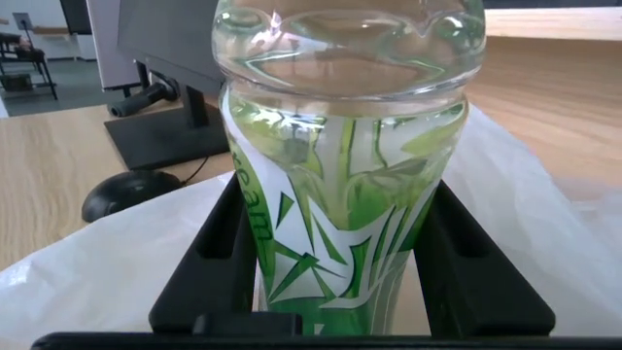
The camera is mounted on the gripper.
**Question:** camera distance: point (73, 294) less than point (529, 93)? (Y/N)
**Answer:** Y

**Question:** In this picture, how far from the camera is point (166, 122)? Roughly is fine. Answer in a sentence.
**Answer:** The estimated depth of point (166, 122) from the camera is 0.50 meters.

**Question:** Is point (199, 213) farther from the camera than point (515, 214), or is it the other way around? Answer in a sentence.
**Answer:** Between point (199, 213) and point (515, 214), the object deeper in the scene is point (199, 213).

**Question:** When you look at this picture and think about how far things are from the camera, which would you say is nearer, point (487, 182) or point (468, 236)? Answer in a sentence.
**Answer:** Comparing how far point (487, 182) and point (468, 236) are from the camera, the nearer is point (468, 236).

